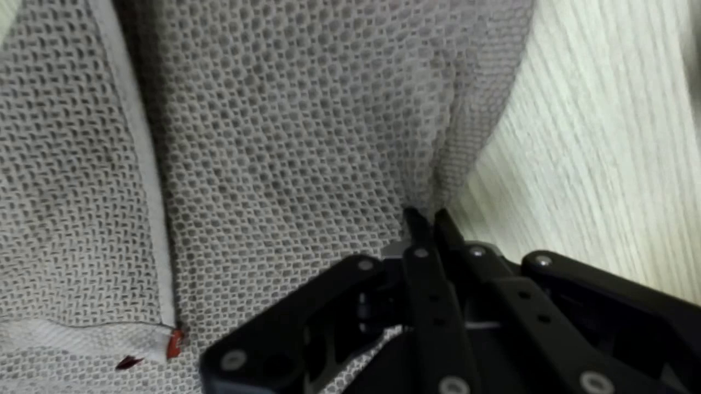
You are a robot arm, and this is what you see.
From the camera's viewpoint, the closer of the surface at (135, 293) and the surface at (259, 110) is the surface at (259, 110).
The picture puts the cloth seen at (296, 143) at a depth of 15.9 cm.
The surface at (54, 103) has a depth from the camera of 15.4 cm.
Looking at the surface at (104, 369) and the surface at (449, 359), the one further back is the surface at (104, 369).
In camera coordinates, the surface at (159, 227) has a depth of 17.7 cm.
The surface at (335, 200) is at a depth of 16.8 cm.
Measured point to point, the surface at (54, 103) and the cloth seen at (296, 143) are 9.4 cm apart.
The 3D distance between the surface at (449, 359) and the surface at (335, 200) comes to 10.0 cm.
